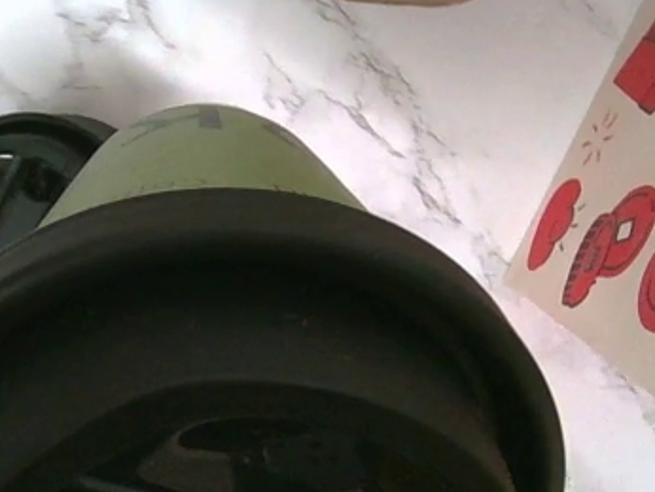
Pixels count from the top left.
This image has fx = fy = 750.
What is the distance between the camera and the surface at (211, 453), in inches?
Roughly 2.9 in from the viewpoint.
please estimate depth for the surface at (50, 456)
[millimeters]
Its depth is about 65 mm.
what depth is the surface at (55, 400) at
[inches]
About 2.7 in.
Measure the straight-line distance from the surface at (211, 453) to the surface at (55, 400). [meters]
About 0.016 m apart.
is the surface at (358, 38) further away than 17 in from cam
no
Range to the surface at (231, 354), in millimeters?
It's roughly 69 mm from the lens.
